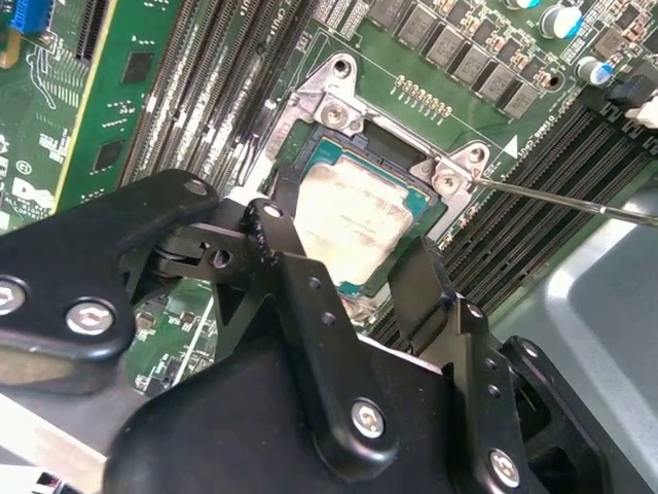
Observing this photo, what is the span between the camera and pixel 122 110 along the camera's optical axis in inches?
4.69

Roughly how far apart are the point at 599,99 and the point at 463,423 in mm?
112

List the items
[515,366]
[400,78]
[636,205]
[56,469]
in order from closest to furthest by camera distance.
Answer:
[56,469]
[515,366]
[400,78]
[636,205]

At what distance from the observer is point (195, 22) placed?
120mm

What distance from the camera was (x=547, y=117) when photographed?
0.137m

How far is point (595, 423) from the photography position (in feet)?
0.309

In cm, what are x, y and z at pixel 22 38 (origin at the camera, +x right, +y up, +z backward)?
(-9.4, 6.4, -12.4)

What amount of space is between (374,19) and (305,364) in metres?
0.103

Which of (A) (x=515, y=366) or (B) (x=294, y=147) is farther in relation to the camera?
(B) (x=294, y=147)

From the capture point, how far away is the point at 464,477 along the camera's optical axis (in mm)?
65

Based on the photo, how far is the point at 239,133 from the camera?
0.139m

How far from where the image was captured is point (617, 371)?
0.442 feet

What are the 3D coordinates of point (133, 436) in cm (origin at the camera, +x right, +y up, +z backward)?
(-2.5, -2.4, -5.1)

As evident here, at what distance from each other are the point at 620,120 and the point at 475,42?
0.170 feet

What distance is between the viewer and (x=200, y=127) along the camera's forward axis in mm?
137

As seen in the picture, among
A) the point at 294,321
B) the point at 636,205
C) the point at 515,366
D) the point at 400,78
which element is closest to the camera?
the point at 294,321

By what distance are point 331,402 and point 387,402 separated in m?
0.011

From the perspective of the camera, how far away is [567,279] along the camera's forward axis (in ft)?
0.549

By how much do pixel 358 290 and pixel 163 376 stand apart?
11.4 cm

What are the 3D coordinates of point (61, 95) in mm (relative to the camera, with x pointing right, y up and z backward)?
(-88, 50, -134)

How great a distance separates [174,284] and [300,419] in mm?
52

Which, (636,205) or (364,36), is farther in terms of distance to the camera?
(636,205)
